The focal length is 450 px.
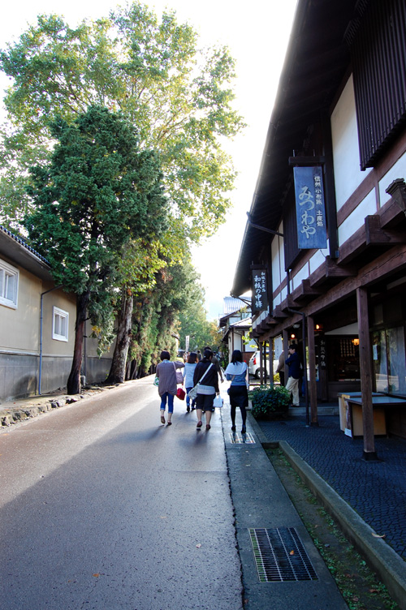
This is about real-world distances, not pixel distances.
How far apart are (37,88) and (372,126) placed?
18.9 metres

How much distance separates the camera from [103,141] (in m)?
16.4

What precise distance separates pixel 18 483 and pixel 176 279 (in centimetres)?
2392

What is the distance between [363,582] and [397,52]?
207 inches

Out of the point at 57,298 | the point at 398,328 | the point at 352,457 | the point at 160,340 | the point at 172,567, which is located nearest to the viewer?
the point at 172,567

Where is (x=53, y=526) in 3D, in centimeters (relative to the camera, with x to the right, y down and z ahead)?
(-139, 207, 421)

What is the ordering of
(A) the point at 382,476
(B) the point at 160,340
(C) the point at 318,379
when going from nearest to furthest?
1. (A) the point at 382,476
2. (C) the point at 318,379
3. (B) the point at 160,340

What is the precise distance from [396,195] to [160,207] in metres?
13.4

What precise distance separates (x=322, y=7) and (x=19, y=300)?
1189 cm

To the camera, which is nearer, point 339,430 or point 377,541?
point 377,541

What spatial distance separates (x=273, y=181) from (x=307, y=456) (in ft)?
21.5

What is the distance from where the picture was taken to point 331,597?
10.00 ft

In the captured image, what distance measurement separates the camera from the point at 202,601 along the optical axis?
9.67ft

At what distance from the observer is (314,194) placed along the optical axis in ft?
25.5

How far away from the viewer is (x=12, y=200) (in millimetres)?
21031

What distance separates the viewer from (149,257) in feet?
67.4

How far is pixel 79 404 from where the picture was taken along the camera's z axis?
1467cm

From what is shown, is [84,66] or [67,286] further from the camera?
[84,66]

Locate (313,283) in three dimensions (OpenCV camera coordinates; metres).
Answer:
(1.97, -0.39, 8.09)

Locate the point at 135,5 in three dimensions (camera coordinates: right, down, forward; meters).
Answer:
(-3.06, -13.55, 20.38)

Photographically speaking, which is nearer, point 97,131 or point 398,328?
point 398,328

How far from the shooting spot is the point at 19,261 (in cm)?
1396

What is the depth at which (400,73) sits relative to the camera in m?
4.98
